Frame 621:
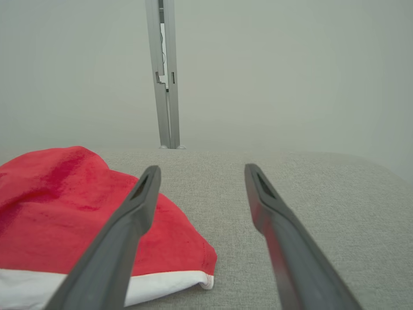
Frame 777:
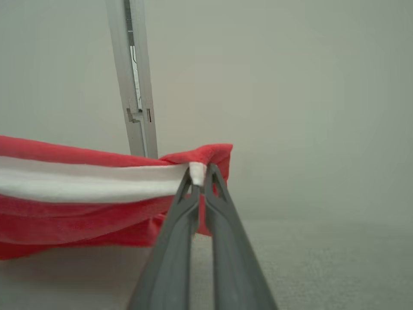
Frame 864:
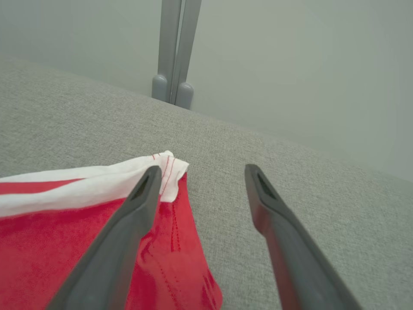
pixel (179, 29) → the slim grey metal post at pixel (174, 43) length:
0.032m
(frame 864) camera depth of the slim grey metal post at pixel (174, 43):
0.464m
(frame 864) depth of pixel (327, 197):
0.219m
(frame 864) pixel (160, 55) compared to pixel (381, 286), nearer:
pixel (381, 286)
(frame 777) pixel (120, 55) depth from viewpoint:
0.490m
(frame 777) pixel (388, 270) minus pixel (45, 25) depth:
-0.151m
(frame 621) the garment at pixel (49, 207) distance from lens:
0.211m
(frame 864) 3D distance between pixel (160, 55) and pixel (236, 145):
0.364m
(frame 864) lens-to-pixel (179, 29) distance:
0.442m
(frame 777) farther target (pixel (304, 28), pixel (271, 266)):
pixel (304, 28)
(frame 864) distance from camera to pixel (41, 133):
0.174m
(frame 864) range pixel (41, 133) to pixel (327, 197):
0.275m
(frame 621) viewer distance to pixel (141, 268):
0.201m
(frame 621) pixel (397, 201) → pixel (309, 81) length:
0.463m
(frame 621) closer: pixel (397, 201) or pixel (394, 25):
pixel (397, 201)
